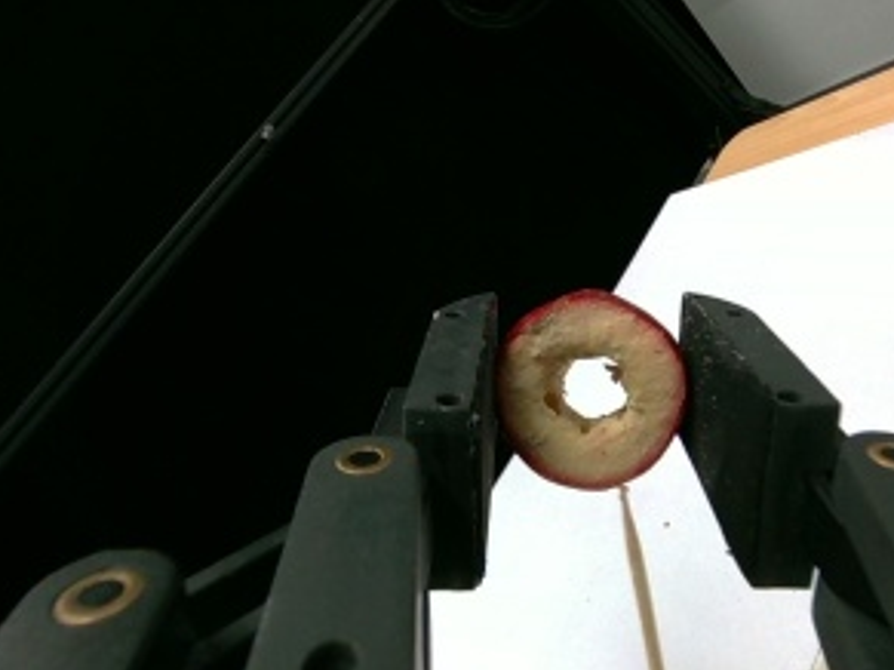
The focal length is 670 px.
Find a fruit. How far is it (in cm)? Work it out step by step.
Pixel: (588, 453)
Opposite edges: (499, 388), (683, 388)
Apparent size = 683 - 499 = 184 px
True size ≈ 2.3 cm
Distance from the camera = focal length × true size / apparent size = 670 × 2.3 / 184 = 8.4 cm
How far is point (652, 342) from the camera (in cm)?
8.5
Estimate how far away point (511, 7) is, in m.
1.290
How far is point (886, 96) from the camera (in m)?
0.470
